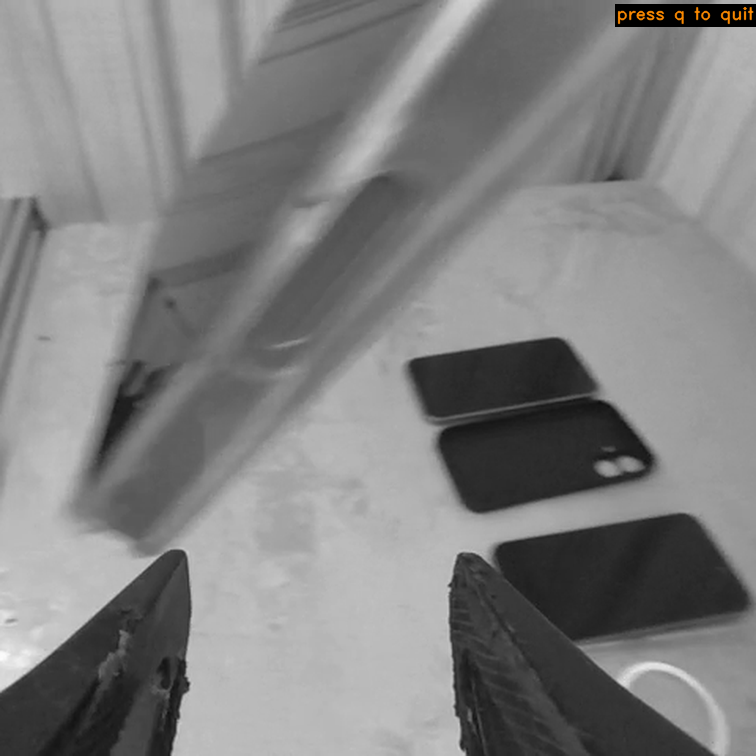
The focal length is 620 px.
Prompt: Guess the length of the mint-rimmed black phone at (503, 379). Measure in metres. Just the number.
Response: 0.15

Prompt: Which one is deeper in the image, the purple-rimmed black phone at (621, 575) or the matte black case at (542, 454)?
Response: matte black case

